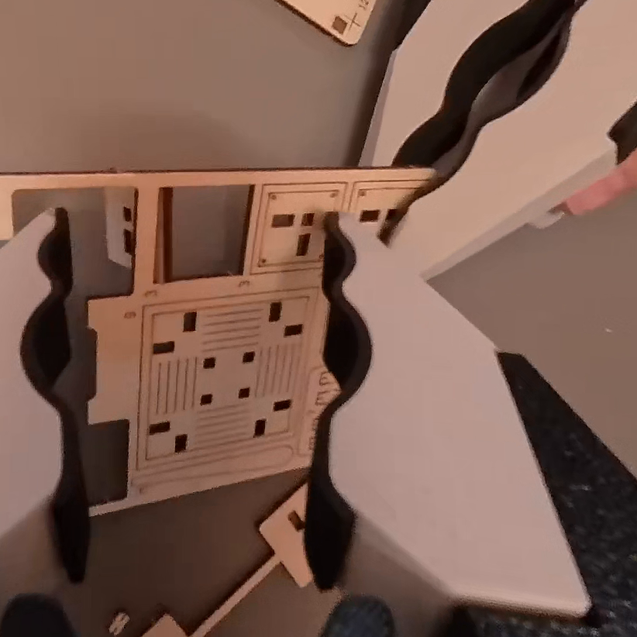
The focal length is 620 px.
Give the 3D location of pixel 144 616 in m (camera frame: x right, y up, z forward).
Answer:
(-0.050, -0.083, 0.172)

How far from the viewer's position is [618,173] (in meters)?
0.175

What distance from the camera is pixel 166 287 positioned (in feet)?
0.457

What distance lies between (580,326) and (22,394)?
8.49 inches

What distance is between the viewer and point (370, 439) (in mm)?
83

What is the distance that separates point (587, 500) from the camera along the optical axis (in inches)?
3.15

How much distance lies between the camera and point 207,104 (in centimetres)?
16.9

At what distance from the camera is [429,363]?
0.097 metres

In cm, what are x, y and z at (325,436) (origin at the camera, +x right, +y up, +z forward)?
(0.0, -1.5, 8.2)

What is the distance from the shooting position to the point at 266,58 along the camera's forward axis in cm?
17.7

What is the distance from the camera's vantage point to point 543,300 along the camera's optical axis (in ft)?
0.789

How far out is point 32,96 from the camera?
0.474 feet

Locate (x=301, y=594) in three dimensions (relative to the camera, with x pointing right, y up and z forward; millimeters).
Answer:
(-8, -84, 198)
